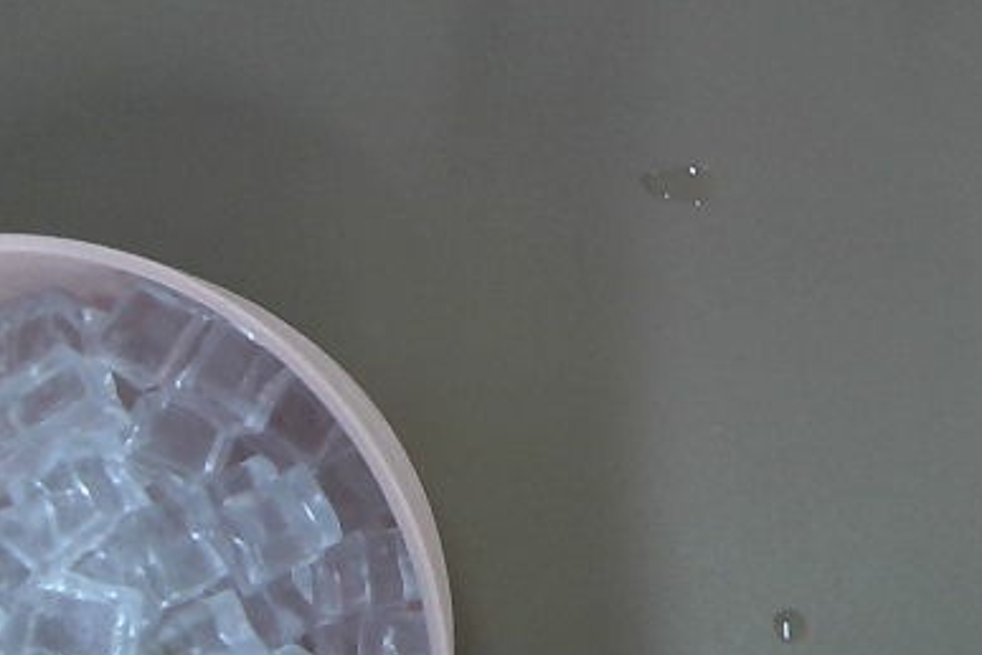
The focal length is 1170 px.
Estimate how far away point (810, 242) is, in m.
0.348
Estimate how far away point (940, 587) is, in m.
0.347
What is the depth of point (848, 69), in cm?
34.6
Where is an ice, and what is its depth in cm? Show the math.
Location: (150, 328)
Edge pixels: (113, 311), (184, 357)
Size in pixels = sqrt((184 - 113)^2 + (357 - 311)^2) = 85 px
Physical size ≈ 2.2 cm
Depth = focal length * physical size / size in pixels = 1170 * 2.2 / 85 = 30.3 cm
